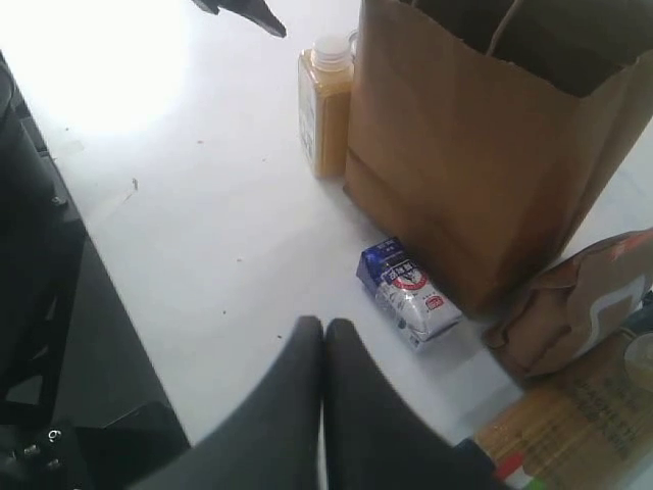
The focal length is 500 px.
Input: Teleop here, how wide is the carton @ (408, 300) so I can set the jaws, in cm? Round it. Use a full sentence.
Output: In reality, the carton @ (408, 300) is 5 cm wide.
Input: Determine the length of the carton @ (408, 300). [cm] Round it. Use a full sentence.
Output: Measured along its longest side, the carton @ (408, 300) is about 11 cm.
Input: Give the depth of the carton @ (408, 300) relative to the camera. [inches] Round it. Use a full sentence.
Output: Looking through the camera, the carton @ (408, 300) is about 18 in away.
